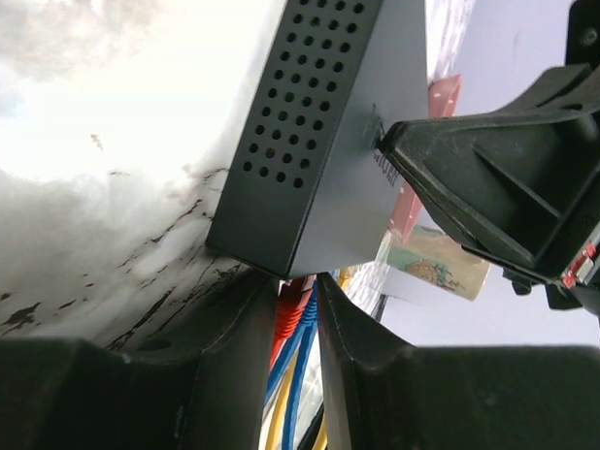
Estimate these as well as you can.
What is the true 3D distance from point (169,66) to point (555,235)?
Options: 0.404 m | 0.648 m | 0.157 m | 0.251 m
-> 0.157 m
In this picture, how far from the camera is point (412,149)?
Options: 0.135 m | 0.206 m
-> 0.135 m
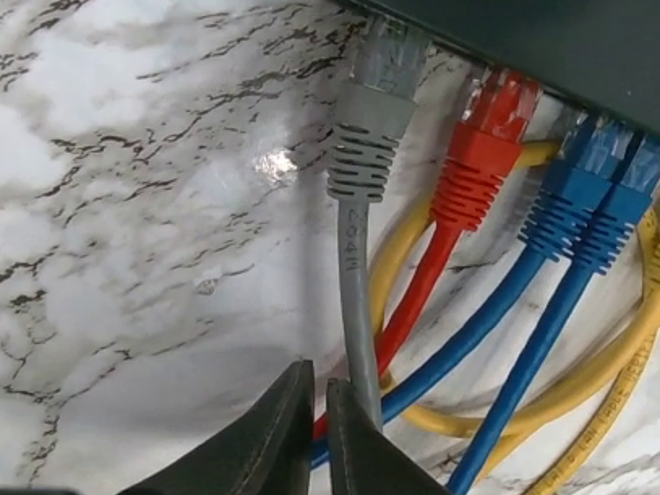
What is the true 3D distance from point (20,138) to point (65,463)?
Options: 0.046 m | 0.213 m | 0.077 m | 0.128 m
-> 0.077 m
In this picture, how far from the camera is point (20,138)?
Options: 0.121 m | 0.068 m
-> 0.121 m
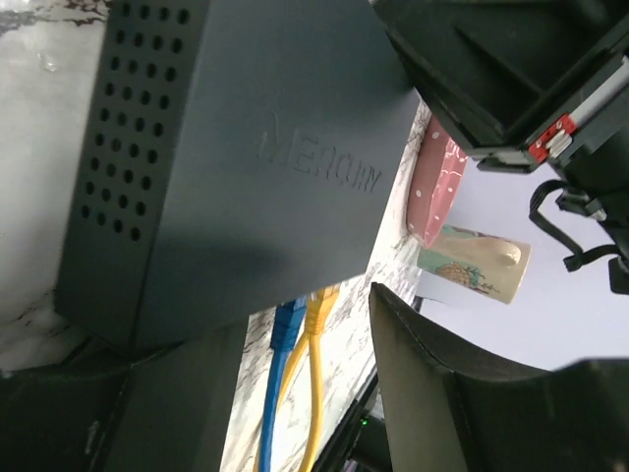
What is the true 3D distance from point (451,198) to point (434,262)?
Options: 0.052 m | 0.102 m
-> 0.102 m
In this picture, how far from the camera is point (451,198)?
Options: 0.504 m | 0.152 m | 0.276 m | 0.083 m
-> 0.504 m
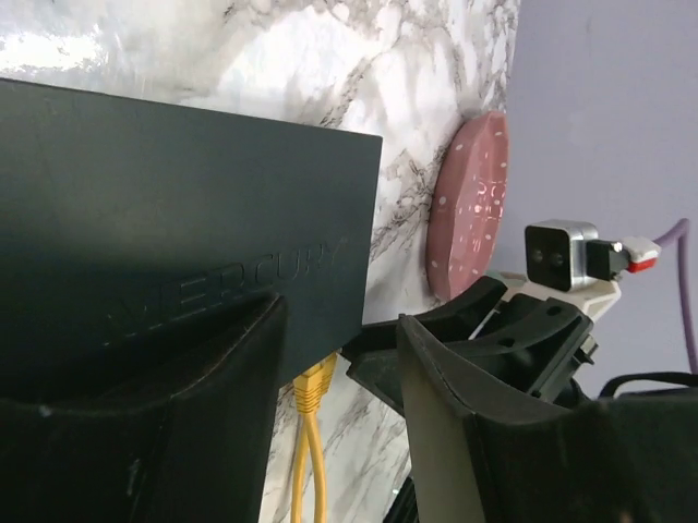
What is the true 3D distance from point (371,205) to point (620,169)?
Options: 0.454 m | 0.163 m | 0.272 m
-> 0.454 m
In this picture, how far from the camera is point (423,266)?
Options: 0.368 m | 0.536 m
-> 0.368 m
